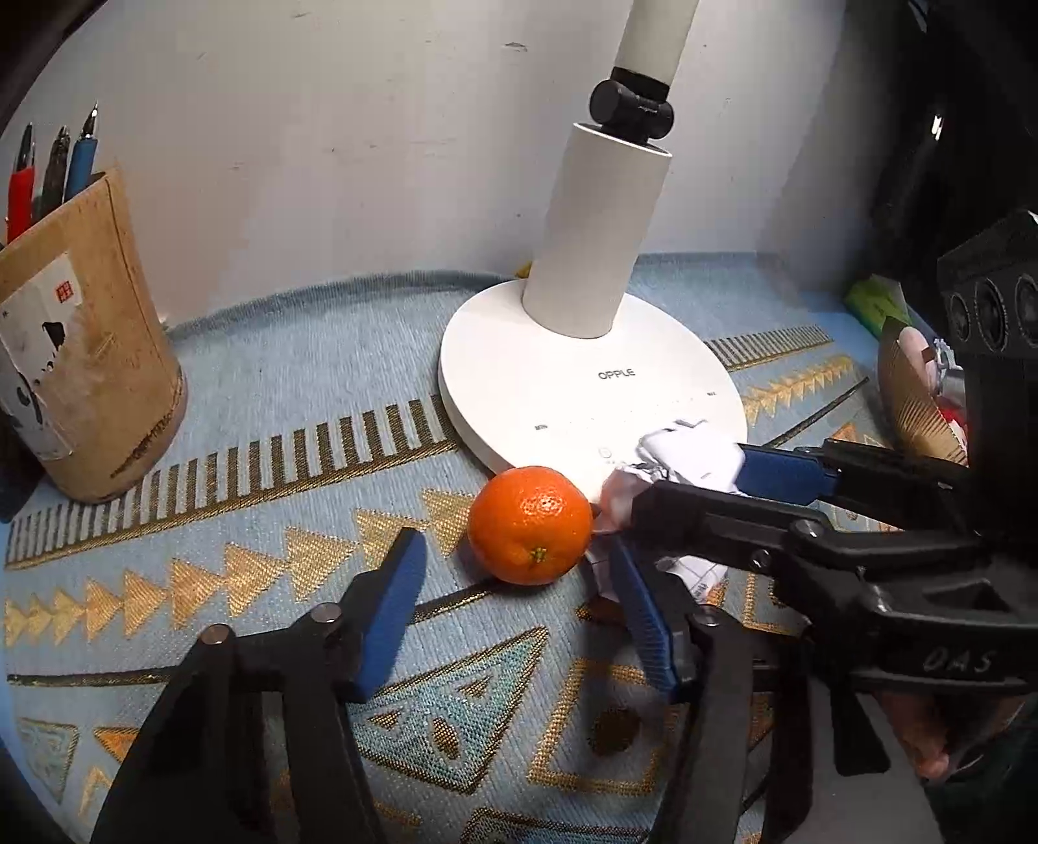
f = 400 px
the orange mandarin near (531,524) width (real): 0.036 m.
